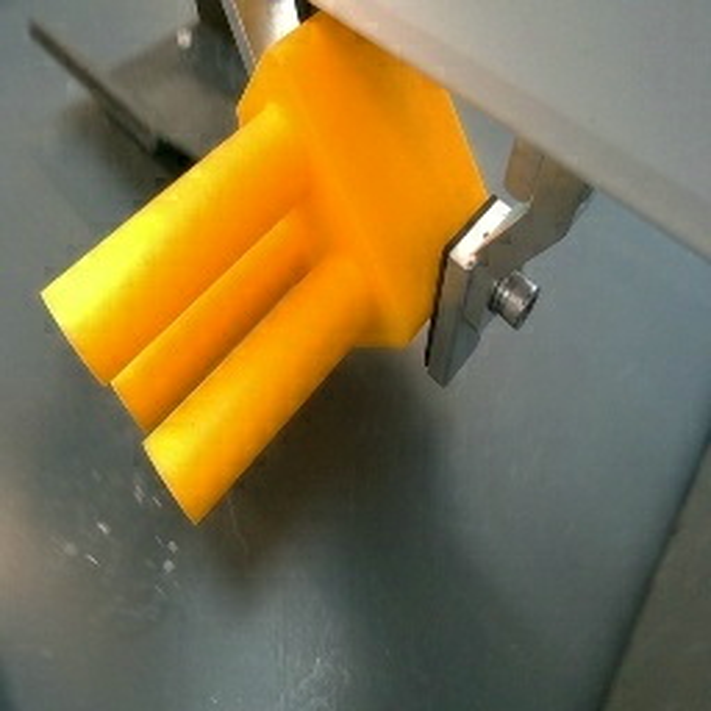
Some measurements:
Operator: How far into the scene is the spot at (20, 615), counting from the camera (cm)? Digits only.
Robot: 12.7
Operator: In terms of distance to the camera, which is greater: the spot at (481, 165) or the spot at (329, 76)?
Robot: spot at (481, 165)
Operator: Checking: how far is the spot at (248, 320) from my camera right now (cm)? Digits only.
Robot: 12.1
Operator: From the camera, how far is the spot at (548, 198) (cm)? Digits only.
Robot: 9.7
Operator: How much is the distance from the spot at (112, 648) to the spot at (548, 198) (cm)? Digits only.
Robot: 14.6
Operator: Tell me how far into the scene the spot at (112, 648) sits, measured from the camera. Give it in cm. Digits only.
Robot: 12.3
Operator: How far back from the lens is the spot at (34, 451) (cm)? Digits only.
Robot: 15.2
